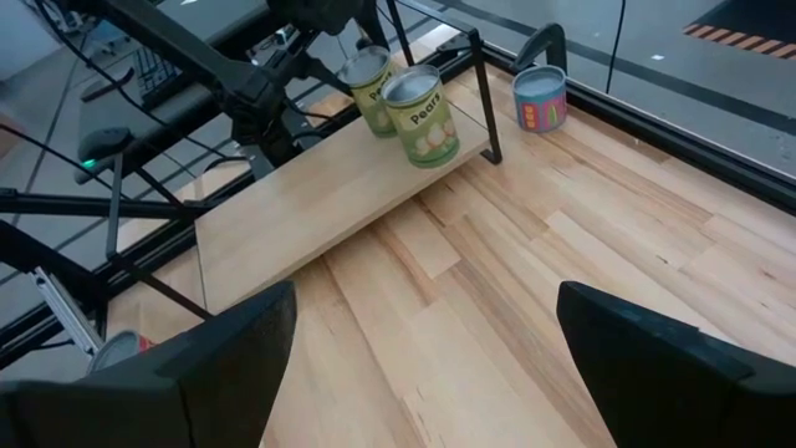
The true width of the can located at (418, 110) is 2.4 in.
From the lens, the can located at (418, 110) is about 17.0 in away.
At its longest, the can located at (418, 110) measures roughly 4.5 in.
